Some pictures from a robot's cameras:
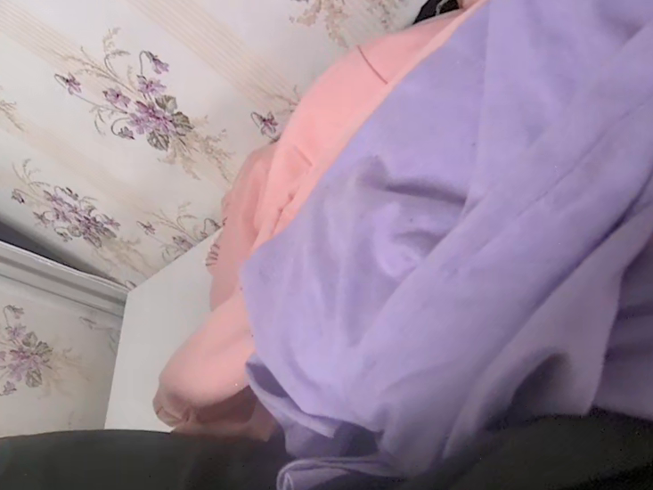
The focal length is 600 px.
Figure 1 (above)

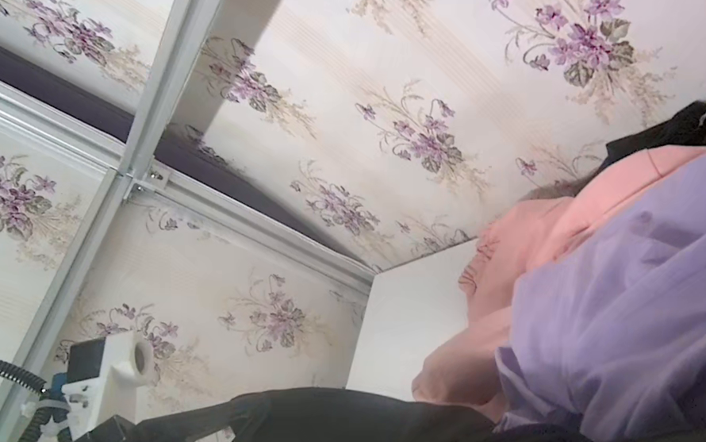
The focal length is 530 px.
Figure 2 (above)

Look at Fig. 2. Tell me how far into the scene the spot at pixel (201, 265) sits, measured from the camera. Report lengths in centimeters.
About 79.7 centimeters.
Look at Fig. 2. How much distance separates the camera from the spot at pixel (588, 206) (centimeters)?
About 36.0 centimeters.
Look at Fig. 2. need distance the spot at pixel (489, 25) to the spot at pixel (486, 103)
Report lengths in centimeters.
About 8.2 centimeters.
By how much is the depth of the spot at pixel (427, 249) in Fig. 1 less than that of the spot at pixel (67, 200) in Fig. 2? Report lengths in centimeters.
52.4 centimeters.
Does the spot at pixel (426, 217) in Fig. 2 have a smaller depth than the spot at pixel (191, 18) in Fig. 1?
No.
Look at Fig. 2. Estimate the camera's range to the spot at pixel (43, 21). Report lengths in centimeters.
About 67.8 centimeters.
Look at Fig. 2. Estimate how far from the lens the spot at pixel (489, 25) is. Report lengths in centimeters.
About 45.2 centimeters.
